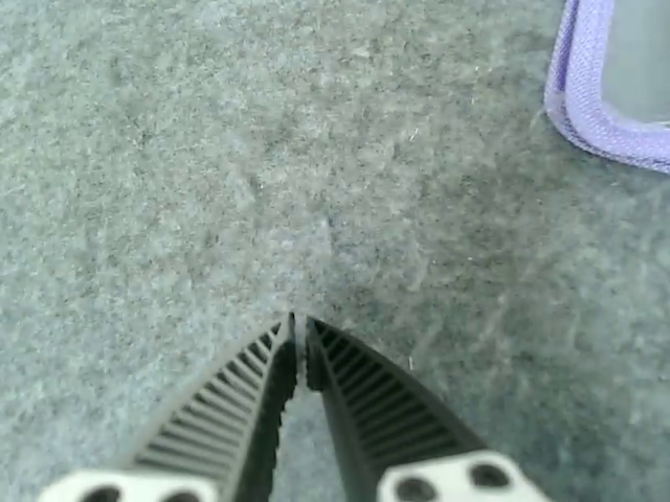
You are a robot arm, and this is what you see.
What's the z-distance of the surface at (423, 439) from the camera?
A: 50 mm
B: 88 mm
B

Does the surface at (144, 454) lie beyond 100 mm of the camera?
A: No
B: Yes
A

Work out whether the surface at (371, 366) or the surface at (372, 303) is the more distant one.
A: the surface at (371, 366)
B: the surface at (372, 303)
B

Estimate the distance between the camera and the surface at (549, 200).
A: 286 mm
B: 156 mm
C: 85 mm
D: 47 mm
B

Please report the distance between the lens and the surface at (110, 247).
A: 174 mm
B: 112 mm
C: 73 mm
A

